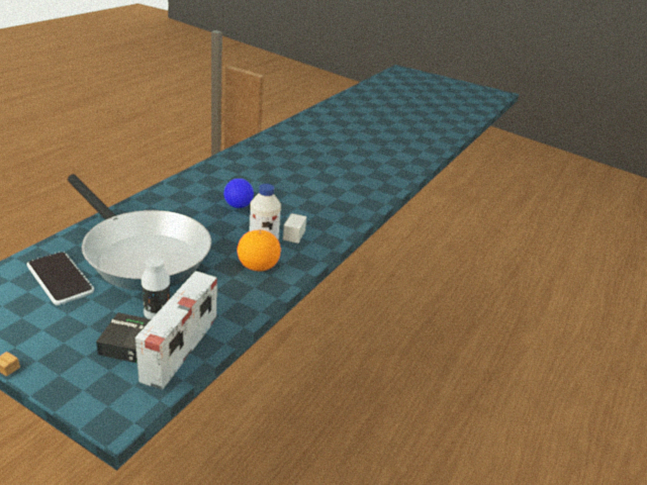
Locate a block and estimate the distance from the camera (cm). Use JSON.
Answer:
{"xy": [6, 364], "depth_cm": 89.4}

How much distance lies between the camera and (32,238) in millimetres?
2652

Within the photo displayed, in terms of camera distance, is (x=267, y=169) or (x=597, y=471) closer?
(x=267, y=169)

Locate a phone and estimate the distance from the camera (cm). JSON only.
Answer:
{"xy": [60, 278], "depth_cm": 109.9}

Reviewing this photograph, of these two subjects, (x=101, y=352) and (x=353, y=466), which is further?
(x=353, y=466)

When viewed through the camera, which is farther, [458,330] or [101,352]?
[458,330]

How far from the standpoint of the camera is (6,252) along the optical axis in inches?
100.39

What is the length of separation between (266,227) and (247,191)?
15.7cm

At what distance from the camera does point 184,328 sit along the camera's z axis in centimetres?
93.6

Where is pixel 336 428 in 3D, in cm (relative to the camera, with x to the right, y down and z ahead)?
(3.9, 58.7, 194.2)

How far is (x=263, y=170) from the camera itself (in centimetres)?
157.3

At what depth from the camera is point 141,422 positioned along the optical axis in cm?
85.6

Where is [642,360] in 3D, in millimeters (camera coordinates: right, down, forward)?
(1201, 444, 2385)

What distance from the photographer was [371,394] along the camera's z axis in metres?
2.083

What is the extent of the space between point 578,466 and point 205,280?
4.848 ft

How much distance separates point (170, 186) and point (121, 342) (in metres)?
0.585

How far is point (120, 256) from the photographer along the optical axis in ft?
3.885

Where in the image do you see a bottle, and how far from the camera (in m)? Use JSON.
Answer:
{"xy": [265, 210], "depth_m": 1.219}

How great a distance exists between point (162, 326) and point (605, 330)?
2.126 meters

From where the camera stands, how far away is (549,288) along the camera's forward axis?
8.962 feet
